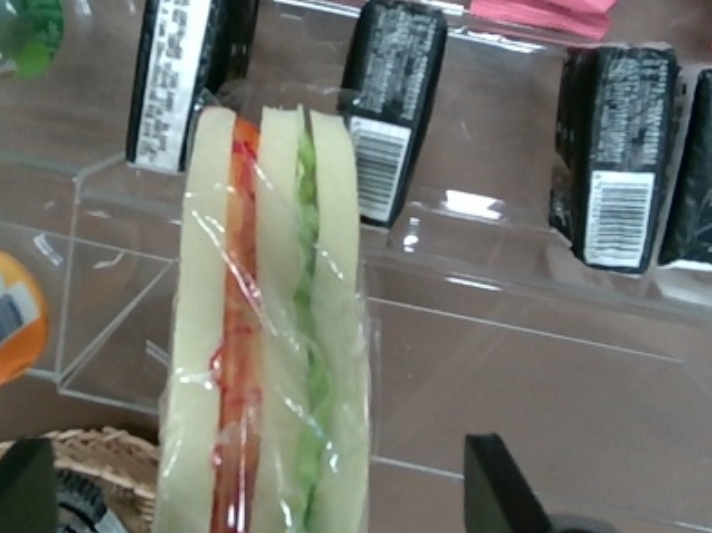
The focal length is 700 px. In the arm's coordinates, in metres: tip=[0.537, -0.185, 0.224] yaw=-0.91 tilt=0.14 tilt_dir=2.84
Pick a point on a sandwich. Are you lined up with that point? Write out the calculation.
Sandwich: at (269, 383)
Going straight down, the gripper lands at: (275, 414)
Error right in the picture ≈ -0.002 m
Error up in the picture ≈ 0.005 m
Picture right, in the arm's axes = (cos(yaw), sin(yaw)) = (cos(-0.91), sin(-0.91)) = (0.614, -0.790)
Picture up, in the arm's axes = (-sin(yaw), cos(yaw)) = (0.790, 0.614)
Move = error right · picture right + error up · picture up = -0.002 · (0.614, -0.790) + 0.005 · (0.790, 0.614) = (0.003, 0.005) m
Goal = tip + move = (0.537, -0.185) + (0.003, 0.005) = (0.540, -0.180) m
Length of the move = √(0.003² + 0.005²) = 0.006 m
Lined up (within 0.02 m)? 0.006 < 0.02, so yes
